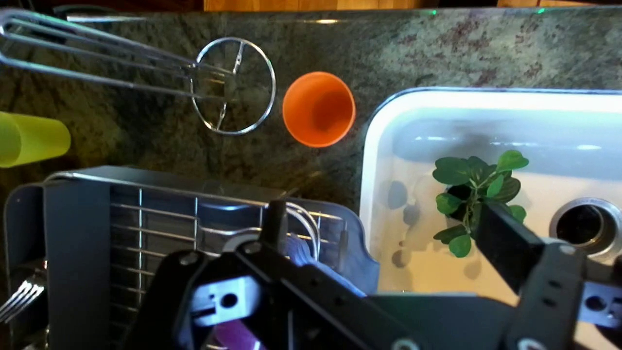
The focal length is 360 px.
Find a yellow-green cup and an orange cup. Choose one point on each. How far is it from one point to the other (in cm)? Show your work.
Yellow-green cup: at (36, 138), depth: about 51.6 cm
Orange cup: at (318, 109), depth: about 42.6 cm
Gap in the image plane: about 40.8 cm
Depth gap = 51.6 - 42.6 = 9.0 cm
Straight-line distance = sqrt(gap in the image plane^2 + depth gap^2) = sqrt(40.8^2 + 9.0^2) = 41.8 cm
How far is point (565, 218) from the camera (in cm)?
60.6
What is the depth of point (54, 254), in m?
0.42
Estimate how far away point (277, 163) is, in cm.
47.9
